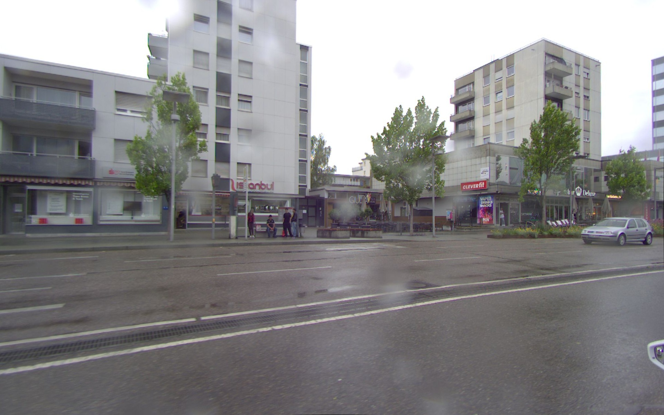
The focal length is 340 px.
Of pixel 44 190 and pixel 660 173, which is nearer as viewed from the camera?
pixel 44 190

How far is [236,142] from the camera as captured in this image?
2829cm

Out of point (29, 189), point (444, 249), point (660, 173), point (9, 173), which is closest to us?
point (444, 249)

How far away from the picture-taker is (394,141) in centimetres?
2385

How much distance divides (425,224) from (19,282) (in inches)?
1227

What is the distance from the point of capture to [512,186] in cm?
3307

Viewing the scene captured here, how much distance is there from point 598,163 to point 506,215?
18.1m

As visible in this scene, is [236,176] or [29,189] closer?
[29,189]

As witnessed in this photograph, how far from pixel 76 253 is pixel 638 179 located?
47.9m

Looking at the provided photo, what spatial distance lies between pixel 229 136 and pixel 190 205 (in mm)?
6276

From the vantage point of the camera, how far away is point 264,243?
572 inches

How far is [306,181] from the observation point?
38679 millimetres

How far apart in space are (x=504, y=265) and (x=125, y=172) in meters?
20.5

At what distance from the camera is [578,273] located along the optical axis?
8.17m

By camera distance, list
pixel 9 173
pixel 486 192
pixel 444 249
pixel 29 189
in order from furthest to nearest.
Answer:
1. pixel 486 192
2. pixel 29 189
3. pixel 9 173
4. pixel 444 249

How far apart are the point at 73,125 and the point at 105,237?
6208 mm

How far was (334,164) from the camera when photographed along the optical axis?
77949 millimetres

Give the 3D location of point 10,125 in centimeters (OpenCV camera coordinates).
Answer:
(-1780, -446, 1872)

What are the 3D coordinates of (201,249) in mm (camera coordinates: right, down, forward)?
(-4872, 1376, 12442)

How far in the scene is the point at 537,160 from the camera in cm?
2987

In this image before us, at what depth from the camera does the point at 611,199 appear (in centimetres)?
4386

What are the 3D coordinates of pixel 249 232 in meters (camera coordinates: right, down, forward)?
(-4.92, 1.23, 19.82)

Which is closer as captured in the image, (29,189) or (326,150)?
(29,189)
